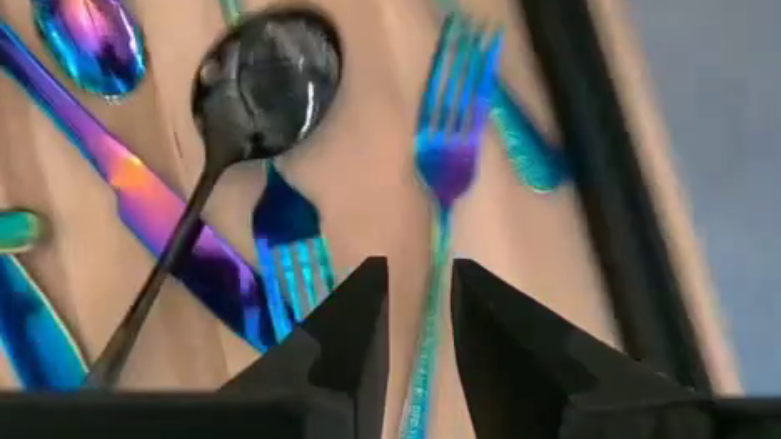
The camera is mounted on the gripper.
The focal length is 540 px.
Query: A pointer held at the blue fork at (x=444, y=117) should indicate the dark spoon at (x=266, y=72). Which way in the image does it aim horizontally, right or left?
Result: Left.
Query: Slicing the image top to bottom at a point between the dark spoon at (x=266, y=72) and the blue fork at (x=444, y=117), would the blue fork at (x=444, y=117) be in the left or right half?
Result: Right.
